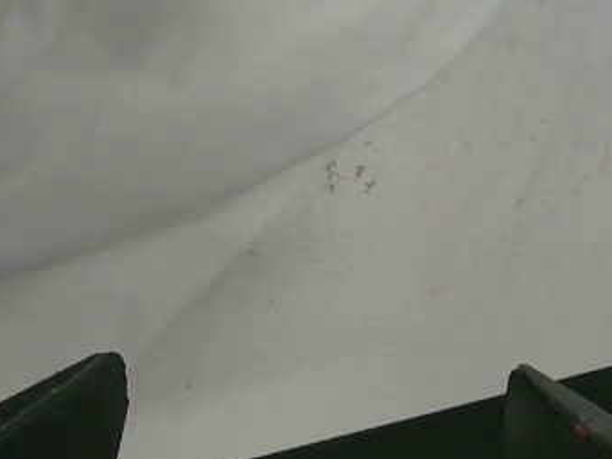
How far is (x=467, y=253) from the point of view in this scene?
285mm

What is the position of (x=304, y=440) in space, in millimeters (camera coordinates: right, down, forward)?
(-1, 86, 282)

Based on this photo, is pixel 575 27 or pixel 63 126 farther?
pixel 575 27

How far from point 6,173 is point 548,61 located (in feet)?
0.621

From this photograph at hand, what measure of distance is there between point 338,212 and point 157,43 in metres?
0.084

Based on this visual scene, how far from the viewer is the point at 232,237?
0.220m

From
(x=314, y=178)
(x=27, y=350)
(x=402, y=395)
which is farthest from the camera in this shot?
(x=402, y=395)

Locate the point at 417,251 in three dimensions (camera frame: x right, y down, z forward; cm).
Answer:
(4.3, 0.9, 26.9)

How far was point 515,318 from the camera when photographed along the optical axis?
324 mm

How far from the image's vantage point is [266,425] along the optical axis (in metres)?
0.266

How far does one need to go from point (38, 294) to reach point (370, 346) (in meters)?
0.133

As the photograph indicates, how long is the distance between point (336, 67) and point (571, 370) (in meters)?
0.246

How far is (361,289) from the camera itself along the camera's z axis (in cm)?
26.1

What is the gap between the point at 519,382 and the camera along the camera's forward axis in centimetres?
13.2

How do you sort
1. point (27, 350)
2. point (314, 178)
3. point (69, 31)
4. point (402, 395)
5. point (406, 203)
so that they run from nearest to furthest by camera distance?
point (69, 31)
point (27, 350)
point (314, 178)
point (406, 203)
point (402, 395)

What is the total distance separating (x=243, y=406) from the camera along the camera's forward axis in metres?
0.254

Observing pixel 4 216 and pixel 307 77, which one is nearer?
pixel 4 216

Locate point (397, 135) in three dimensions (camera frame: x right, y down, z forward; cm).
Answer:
(3.1, -3.1, 23.9)

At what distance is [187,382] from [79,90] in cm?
10.4

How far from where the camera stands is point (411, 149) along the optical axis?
24.5 centimetres

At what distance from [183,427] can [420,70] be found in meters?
0.145

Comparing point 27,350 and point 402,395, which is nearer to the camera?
point 27,350

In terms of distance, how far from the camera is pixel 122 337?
21.4 cm
